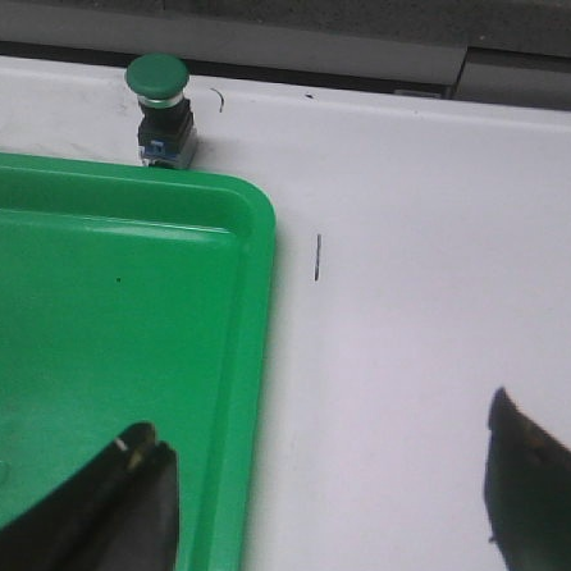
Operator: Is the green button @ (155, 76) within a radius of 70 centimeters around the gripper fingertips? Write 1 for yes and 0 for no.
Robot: 1
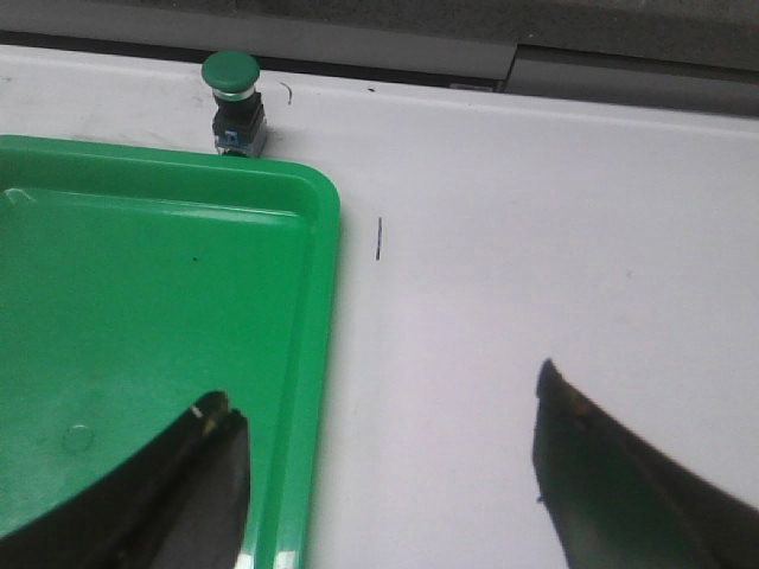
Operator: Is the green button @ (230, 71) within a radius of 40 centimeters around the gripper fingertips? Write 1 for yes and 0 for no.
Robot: 1
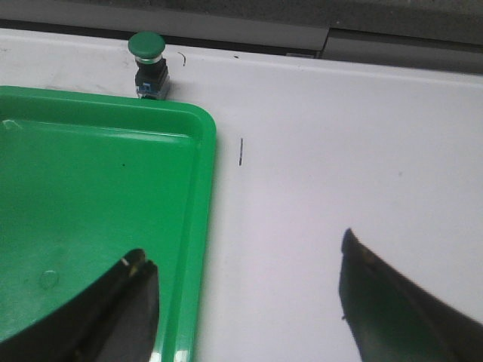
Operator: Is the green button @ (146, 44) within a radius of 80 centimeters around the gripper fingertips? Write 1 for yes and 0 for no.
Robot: 1
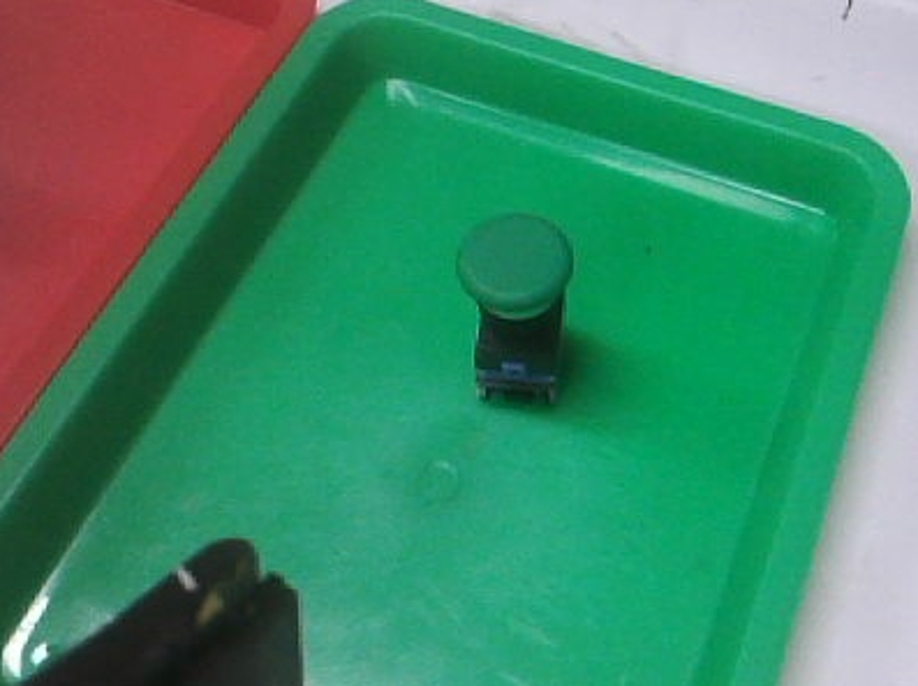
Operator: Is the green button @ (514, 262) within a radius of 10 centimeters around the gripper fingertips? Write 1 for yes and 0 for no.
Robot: 0
